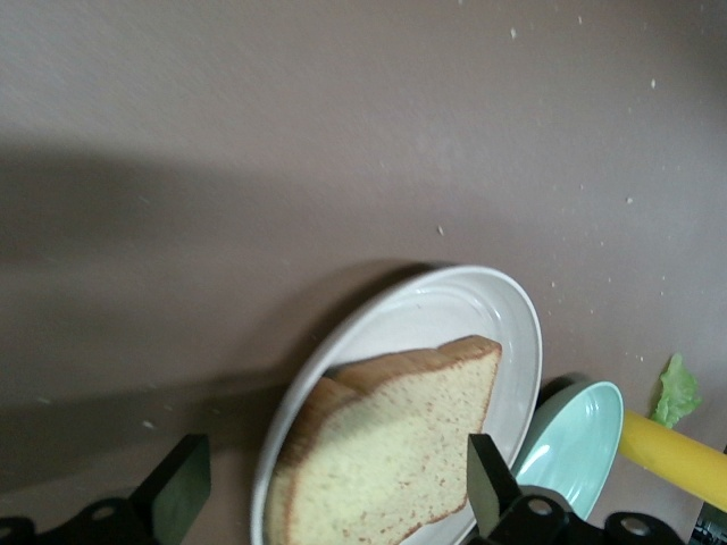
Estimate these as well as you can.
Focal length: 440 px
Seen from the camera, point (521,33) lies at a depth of twenty-three centimetres.
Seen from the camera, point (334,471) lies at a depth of twenty centimetres.
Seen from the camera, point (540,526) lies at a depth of ten centimetres.
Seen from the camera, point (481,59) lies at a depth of twenty-one centimetres.
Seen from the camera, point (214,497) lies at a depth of nineteen centimetres.
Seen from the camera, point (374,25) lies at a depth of seventeen centimetres.
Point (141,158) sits fourteen centimetres from the camera.
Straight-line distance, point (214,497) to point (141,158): fourteen centimetres.
